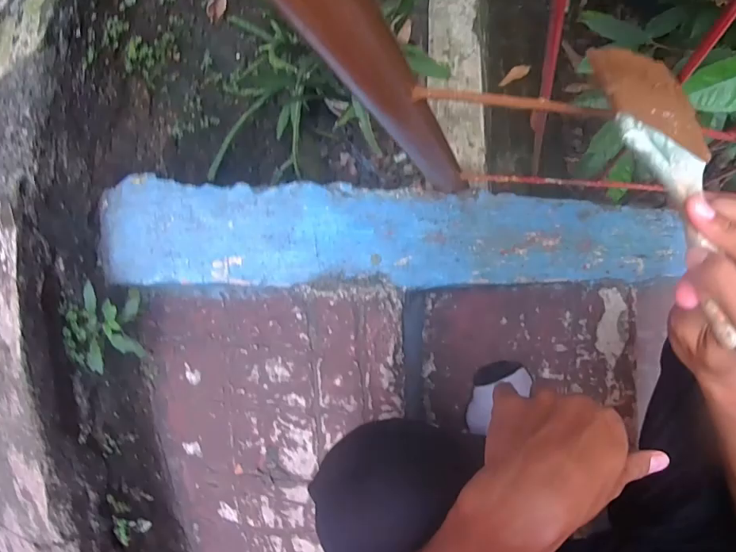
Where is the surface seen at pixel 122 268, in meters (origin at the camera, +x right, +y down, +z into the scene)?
(-0.321, -0.005, 0.575)

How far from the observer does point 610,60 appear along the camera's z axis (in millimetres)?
266

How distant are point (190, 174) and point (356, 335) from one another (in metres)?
0.392

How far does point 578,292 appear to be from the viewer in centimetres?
69.5

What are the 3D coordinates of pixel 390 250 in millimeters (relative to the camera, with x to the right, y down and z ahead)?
(28, -32, 621)

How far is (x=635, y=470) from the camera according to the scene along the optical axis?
0.276 metres

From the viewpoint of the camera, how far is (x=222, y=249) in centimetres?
59.7

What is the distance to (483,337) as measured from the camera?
0.736m

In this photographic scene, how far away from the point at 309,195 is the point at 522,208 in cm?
29.8

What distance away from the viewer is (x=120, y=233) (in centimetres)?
57.5

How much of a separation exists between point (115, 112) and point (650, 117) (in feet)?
2.097

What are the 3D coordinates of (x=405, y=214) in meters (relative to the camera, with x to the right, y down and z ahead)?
(0.048, -0.080, 0.630)

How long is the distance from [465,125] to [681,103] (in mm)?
731

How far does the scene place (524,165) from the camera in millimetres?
1166

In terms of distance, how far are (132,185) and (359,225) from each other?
311 mm

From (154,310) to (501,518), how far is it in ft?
1.833

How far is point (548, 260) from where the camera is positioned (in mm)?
670

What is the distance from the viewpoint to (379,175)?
3.482 feet
